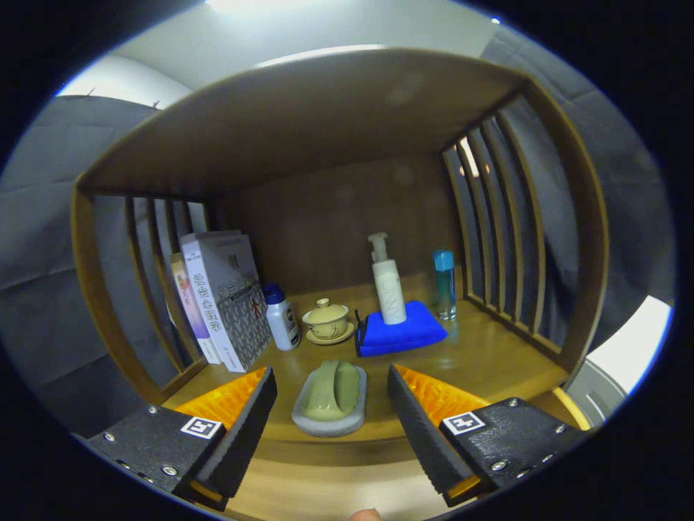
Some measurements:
Seen from the camera, the white pump bottle at 387,282 lies at a depth of 42.0 cm.
From where the picture was taken, the blue cap at 273,292 is about 38.8 cm away.
In the depth comparison of the saucer at 330,341 and the wooden countertop at 480,354, the closer one is the wooden countertop.
The distance of the saucer at 330,341 from the white pump bottle at 387,282 is about 15.8 cm.
The scrub brush at 329,394 has a depth from the camera of 19.6 cm.
The z-distance from the camera to the folded blue cloth at 399,331 is 37.6 cm.
The segment joining the folded blue cloth at 399,331 and point 340,99 has a length of 38.7 cm.
From the lens, point 340,99 is about 19.3 cm away.
